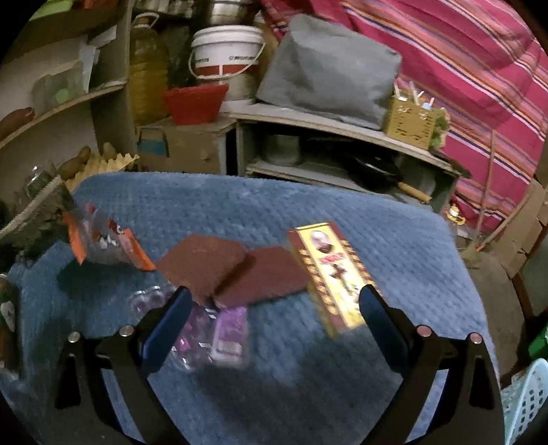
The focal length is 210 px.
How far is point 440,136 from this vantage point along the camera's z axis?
1.853ft

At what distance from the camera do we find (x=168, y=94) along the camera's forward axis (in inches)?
20.83

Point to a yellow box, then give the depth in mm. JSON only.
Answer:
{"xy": [329, 275], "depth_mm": 186}

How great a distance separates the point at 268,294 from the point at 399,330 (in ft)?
0.410

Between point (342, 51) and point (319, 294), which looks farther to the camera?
point (342, 51)

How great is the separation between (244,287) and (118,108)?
0.740 meters

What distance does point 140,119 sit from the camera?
0.604 meters

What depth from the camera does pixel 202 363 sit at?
0.133 metres

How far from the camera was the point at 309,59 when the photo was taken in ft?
1.707

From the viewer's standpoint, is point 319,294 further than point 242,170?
No

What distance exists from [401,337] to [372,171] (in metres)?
0.641

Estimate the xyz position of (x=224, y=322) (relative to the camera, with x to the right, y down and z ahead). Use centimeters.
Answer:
(-4.1, 8.1, 15.8)

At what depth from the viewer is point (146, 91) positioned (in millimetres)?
585

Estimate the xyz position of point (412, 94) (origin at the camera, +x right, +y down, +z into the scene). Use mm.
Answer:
(418, -390, 460)

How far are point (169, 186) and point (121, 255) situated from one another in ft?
0.514

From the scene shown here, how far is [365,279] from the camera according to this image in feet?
0.599

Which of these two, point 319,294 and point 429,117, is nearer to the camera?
point 319,294

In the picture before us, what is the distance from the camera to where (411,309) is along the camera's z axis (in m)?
0.173

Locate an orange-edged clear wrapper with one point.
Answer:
(107, 244)
